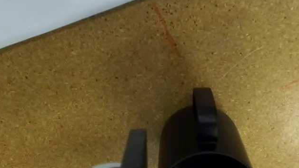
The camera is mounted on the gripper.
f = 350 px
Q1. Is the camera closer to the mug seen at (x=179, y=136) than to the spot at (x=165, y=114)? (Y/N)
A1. Y.

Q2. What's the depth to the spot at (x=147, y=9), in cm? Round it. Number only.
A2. 32

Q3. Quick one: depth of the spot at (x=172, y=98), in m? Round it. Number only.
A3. 0.35

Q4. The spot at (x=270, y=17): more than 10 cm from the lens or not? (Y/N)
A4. Y.

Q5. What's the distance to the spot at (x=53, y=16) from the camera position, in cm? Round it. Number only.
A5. 32

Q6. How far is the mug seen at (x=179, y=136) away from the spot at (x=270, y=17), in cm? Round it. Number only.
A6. 14

